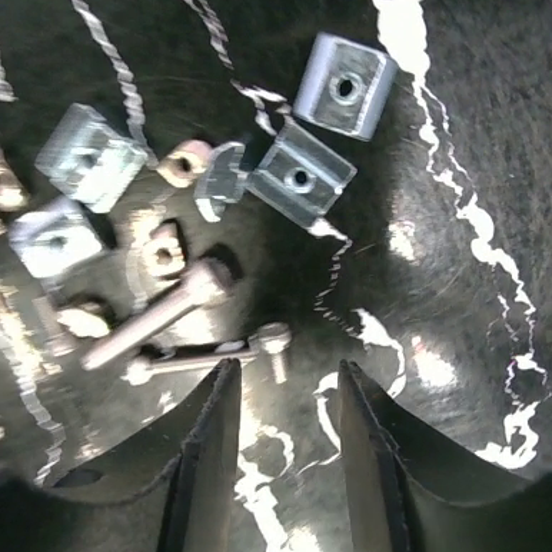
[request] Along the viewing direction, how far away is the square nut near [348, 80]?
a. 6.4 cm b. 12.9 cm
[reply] b. 12.9 cm
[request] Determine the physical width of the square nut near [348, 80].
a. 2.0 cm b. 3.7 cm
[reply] a. 2.0 cm
